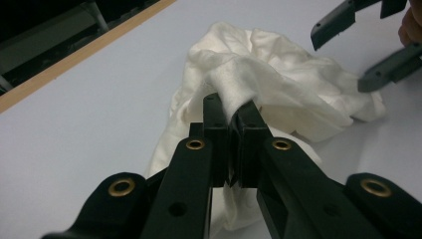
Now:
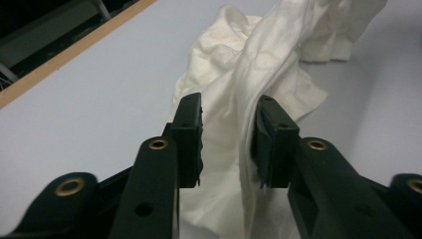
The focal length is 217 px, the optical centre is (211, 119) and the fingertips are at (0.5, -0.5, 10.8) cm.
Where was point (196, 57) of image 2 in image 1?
[189, 68]
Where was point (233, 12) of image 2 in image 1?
[225, 27]
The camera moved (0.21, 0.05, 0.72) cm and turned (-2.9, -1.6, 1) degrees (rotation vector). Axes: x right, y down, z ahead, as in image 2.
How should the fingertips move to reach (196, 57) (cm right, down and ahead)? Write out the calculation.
Same point in image 1: (189, 68)
Lens distortion: small
Corrected for the turn = (189, 68) rotated by (2.9, 1.6, -1) degrees = (194, 57)
Parallax in x = 194 - 196 = -2 px, too small to triangulate
Estimated depth ≈ 21.5 cm
Right of the camera = (x - centre x) * depth / focal length = (196 - 211) * 21.5 / 217 = -1.5 cm
Down from the camera = (y - centre y) * depth / focal length = (57 - 119) * 21.5 / 217 = -6.1 cm
From the fingertips = (right, down, depth) - fingertips = (-1.5, -6.1, 21.5) - (0.5, -0.5, 10.8) = (-2.0, -5.6, 10.7) cm
Would the fingertips close on that exact spot? no
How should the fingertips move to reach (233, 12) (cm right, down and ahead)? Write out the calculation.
Same point in image 1: (225, 27)
Lens distortion: small
Corrected for the turn = (225, 27) rotated by (2.9, 1.6, -1) degrees = (230, 13)
Parallax in x = 230 - 233 = -3 px, too small to triangulate
Estimated depth ≈ 24.7 cm
Right of the camera ≈ 2.6 cm
Down from the camera ≈ -12.3 cm
From the fingertips = (right, down, depth) - fingertips = (2.6, -12.3, 24.7) - (0.5, -0.5, 10.8) = (2.1, -11.8, 13.9) cm
Would the fingertips close on that exact spot? no
